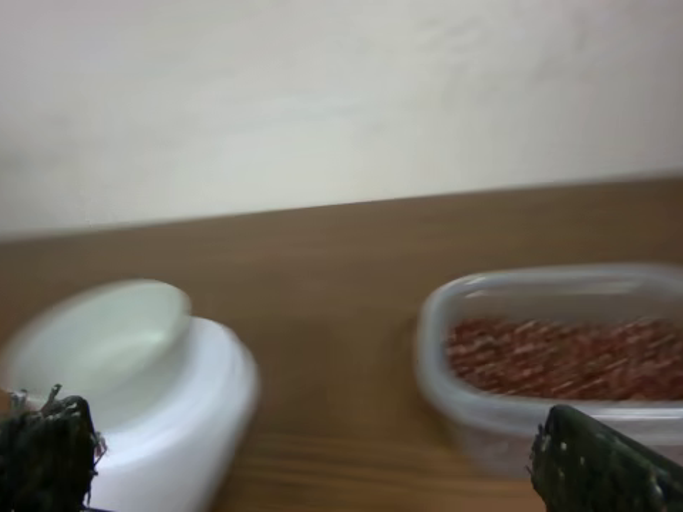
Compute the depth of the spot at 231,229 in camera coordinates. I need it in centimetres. 63.5 cm
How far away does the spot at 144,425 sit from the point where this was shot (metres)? 0.286 m
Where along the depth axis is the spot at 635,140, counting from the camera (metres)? 0.545 m
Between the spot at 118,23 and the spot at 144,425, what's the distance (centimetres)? 52.3 cm
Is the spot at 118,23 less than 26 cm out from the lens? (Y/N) N
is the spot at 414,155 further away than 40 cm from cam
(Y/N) Y
